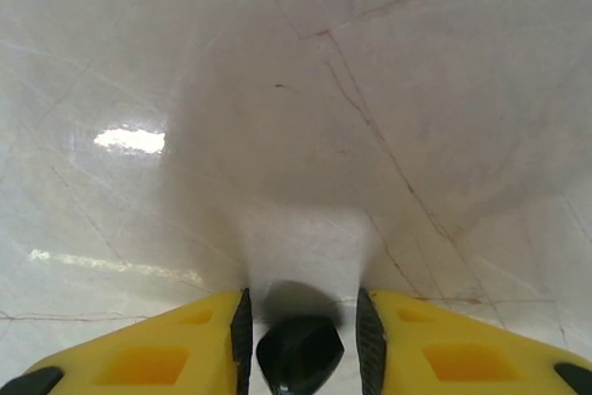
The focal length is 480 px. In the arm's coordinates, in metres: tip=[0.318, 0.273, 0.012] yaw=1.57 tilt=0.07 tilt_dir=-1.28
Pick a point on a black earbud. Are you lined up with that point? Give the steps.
Black earbud: at (299, 354)
Where the gripper would land: (303, 315)
Error right in the image ~ 0.000 m
Error up in the image ~ -0.005 m
Image right, in the arm's axes = (cos(yaw), sin(yaw)) = (cos(1.57), sin(1.57)) = (0.001, 1.000)
Image up, in the arm's axes = (-sin(yaw), cos(yaw)) = (-1.000, 0.001)
Move = error right * image right + error up * image up = 0.000 * (0.001, 1.000) + (-0.005) * (-1.000, 0.001) = (0.005, 0.000) m
Goal = tip + move = (0.318, 0.273) + (0.005, 0.000) = (0.323, 0.273) m
Length of the move = sqrt(0.005**2 + 0.000**2) = 0.005 m
Lined up (within 0.02 m)? 0.005 < 0.02, so yes
